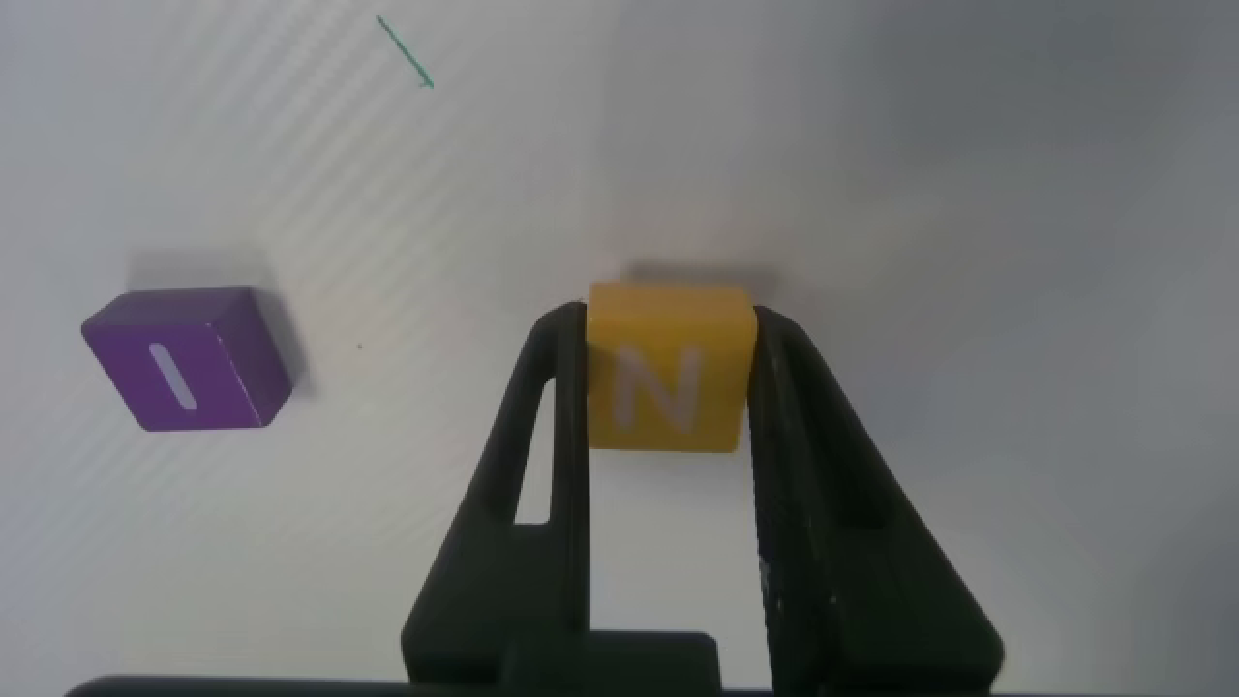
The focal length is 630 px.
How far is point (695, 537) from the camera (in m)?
0.18
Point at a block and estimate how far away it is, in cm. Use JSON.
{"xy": [182, 347], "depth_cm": 13.1}
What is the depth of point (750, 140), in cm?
12.1
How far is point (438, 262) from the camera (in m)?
0.14
